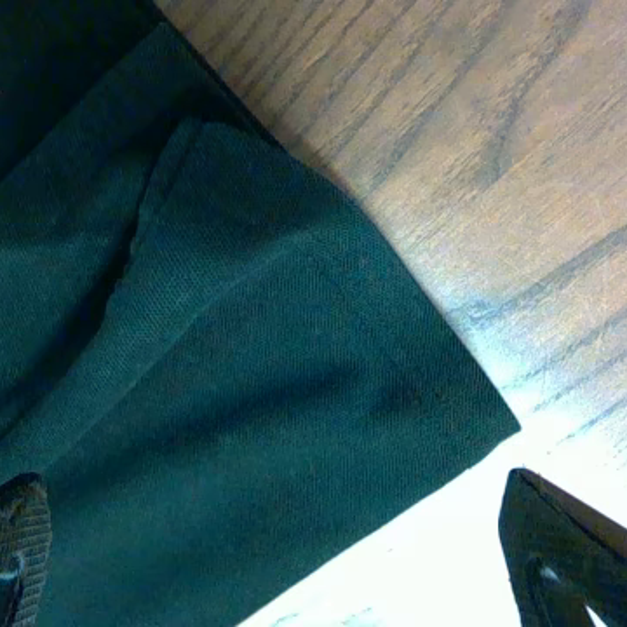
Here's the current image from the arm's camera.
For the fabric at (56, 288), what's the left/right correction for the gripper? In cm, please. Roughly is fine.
6 centimetres to the left.

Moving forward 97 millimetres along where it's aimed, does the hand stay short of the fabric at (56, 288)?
No.

